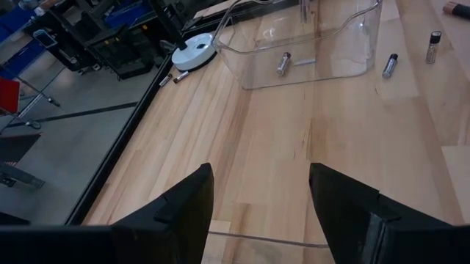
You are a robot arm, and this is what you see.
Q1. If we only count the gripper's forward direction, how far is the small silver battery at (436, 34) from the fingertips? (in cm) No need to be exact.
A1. About 23 cm.

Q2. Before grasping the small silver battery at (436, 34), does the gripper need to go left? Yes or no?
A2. No.

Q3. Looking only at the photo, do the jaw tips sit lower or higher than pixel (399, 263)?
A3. Higher.

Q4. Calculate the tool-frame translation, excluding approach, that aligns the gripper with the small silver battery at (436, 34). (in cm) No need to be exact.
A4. Right by 24 cm, up by 7 cm.

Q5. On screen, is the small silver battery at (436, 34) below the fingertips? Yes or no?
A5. No.

